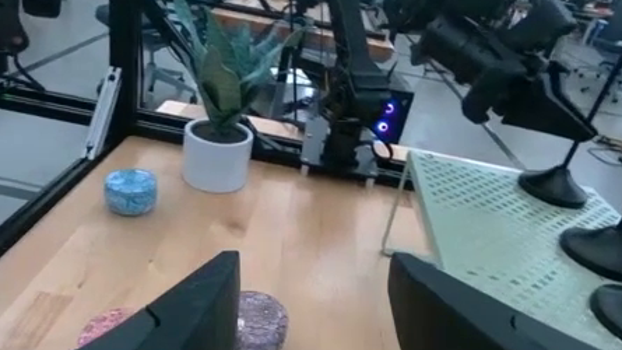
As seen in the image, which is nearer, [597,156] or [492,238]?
[492,238]

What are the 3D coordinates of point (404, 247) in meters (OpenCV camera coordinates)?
(0.121, 0.095, 0.602)

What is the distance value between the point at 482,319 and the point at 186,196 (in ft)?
1.85

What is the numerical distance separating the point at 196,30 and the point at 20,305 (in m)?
0.37

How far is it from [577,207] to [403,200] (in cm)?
27.0

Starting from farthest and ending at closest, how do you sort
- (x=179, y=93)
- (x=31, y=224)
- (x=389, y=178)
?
(x=179, y=93) > (x=389, y=178) > (x=31, y=224)

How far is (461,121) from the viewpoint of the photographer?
402.8cm

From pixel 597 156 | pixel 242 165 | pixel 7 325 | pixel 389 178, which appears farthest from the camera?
pixel 597 156

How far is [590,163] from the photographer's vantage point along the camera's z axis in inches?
145.21

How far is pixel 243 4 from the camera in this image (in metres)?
2.08

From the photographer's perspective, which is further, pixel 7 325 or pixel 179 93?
pixel 179 93

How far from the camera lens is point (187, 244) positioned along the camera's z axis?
0.51 metres

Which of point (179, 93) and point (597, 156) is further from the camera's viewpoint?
point (597, 156)

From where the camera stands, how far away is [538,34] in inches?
17.84

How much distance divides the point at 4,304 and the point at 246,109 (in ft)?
1.18

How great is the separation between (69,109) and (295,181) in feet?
1.30

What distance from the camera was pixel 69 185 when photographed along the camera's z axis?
569 mm

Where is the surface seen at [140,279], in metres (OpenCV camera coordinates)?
(-0.175, 0.106, 0.448)

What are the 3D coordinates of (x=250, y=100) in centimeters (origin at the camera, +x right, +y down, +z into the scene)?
(-8.0, -9.8, 59.7)

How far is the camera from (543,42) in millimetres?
453

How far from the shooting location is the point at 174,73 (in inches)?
126.25

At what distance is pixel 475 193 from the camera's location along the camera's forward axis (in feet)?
1.53

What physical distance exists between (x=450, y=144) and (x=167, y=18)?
304.2cm
